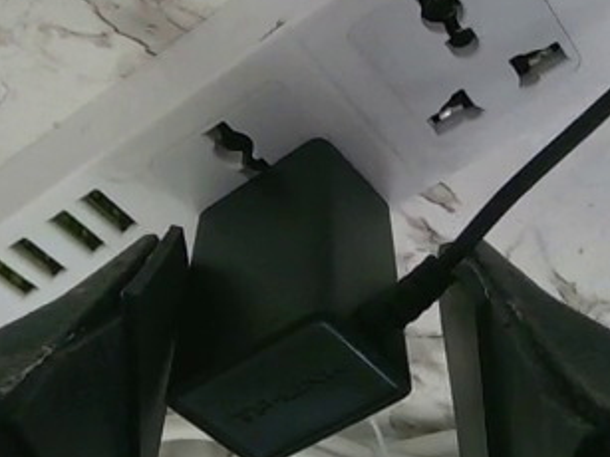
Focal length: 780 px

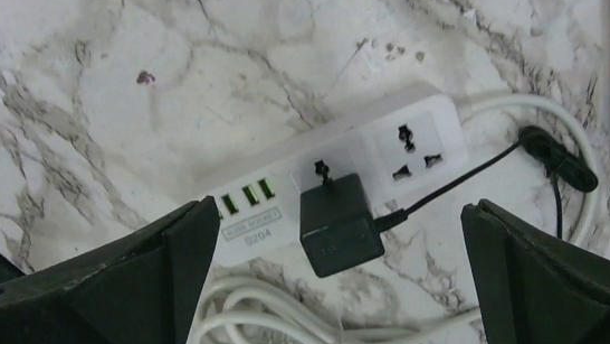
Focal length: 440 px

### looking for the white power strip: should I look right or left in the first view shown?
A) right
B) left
A

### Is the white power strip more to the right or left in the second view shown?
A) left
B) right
B

